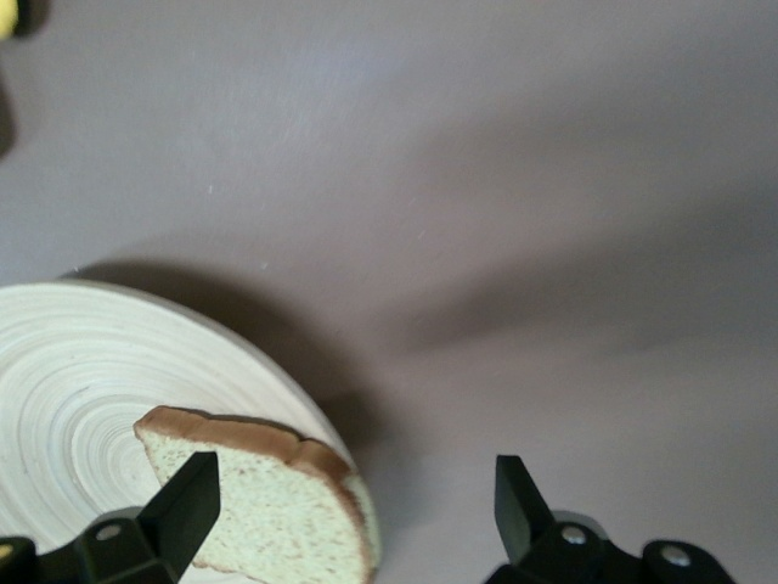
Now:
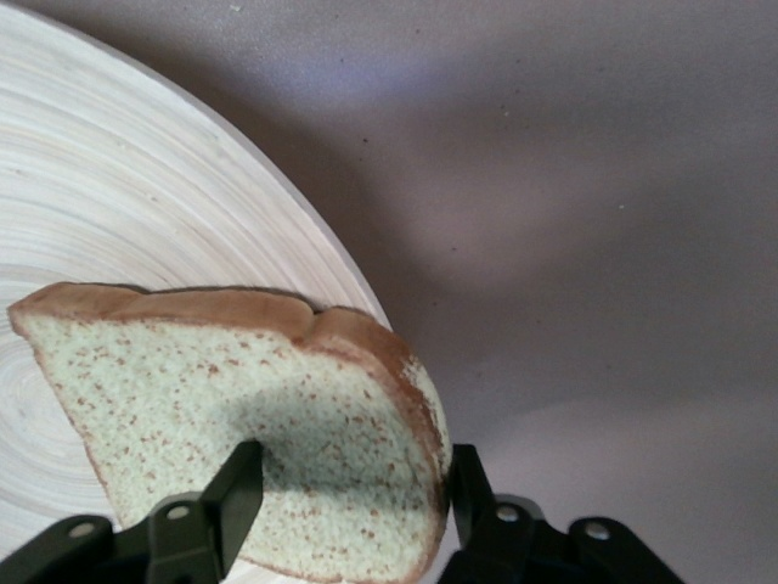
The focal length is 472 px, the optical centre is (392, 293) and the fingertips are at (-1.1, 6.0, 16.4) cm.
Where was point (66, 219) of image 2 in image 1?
[169, 377]
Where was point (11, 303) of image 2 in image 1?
[135, 421]
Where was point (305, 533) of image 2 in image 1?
[296, 569]
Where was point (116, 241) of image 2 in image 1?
[193, 389]
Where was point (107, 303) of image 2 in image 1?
[186, 427]
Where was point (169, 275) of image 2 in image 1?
[221, 409]
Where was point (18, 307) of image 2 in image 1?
[139, 424]
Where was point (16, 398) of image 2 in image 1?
[131, 468]
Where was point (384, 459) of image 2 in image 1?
[334, 528]
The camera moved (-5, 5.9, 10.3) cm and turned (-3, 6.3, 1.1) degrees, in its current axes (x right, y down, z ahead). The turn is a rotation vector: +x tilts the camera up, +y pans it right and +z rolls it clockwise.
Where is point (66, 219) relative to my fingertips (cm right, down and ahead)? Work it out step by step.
Same point in image 1: (169, 377)
Lens distortion: small
Without the rotation = (169, 377) rotated by (3, -6.3, -1.1) degrees = (106, 361)
Disparity in y = 361 − 219 = 142 px
Pixels from centre = 361 − 293 = 68 px
Depth = (focal length × move down − pixels from centre × move ahead) ÷ disparity = (472 × 5.9 − 68 × 10.3) ÷ 142 = (2784.8 − 700.4) ÷ 142 = 2084.4 ÷ 142 = 14.7 cm
Right of the camera = (x − centre x) × depth ÷ focal length = (66 − 392) × 14.7 ÷ 472 = -10.2 cm
Down from the camera = (y − centre y) × depth ÷ focal length = (219 − 293) × 14.7 ÷ 472 = -2.3 cm
Offset = (right, down, depth) − fingertips = (-10.2, -2.3, 14.7) − (-1.1, 6.0, 16.4) = (-9.1, -8.3, -1.7) cm
If I closed now, would that point be between the fingertips? no
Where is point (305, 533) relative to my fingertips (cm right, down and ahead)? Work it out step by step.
Same point in image 1: (296, 569)
Lens distortion: small
Without the rotation = (296, 569) rotated by (3, -6.3, -1.1) degrees = (249, 546)
Disparity in x = 249 − 305 = -56 px
Pixels from centre = 249 − 392 = -143 px
Depth = (focal length × move right − pixels from centre × move ahead) ÷ disparity = (472 × (-5) − (-143) × 10.3) ÷ (-56) = (-2360 − (-1472.9)) ÷ (-56) = -887.1 ÷ (-56) = 15.8 cm
Right of the camera = (x − centre x) × depth ÷ focal length = (305 − 392) × 15.8 ÷ 472 = -2.9 cm
Down from the camera = (y − centre y) × depth ÷ focal length = (533 − 293) × 15.8 ÷ 472 = 8.0 cm
Offset = (right, down, depth) − fingertips = (-2.9, 8.0, 15.8) − (-1.1, 6.0, 16.4) = (-1.8, 2.0, -0.6) cm
If I closed now, would that point be between the fingertips? no
